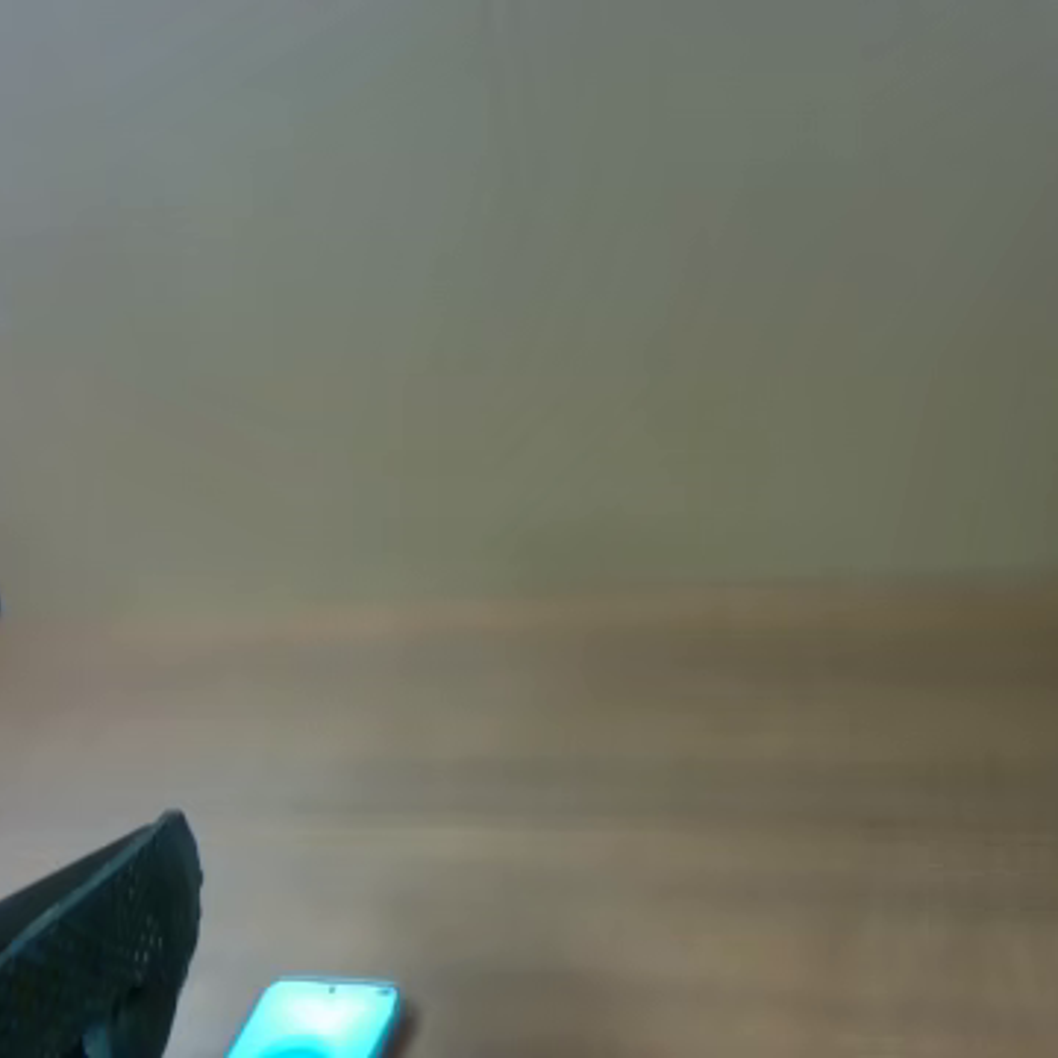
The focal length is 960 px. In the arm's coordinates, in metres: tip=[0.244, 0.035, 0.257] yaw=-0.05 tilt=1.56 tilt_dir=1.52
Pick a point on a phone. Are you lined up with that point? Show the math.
Phone: at (321, 1015)
Where the gripper would land if lowered straight down: below the picture
Error right in the picture: about -0.187 m
Error up in the picture: about 0.204 m
Picture right, in the arm's axes = (cos(yaw), sin(yaw)) = (cos(-0.05), sin(-0.05)) = (0.999, -0.050)
Picture up, in the arm's axes = (-sin(yaw), cos(yaw)) = (0.050, 0.999)
Move = error right * picture right + error up * picture up = -0.187 * (0.999, -0.050) + 0.204 * (0.050, 0.999) = (-0.177, 0.213) m
New position = tip + move = (0.244, 0.035) + (-0.177, 0.213) = (0.067, 0.248) m
Distance to move = sqrt((-0.177)^2 + 0.213^2) = 0.277 m
Lined up (within 0.02 m)? 0.277 >= 0.02, so no
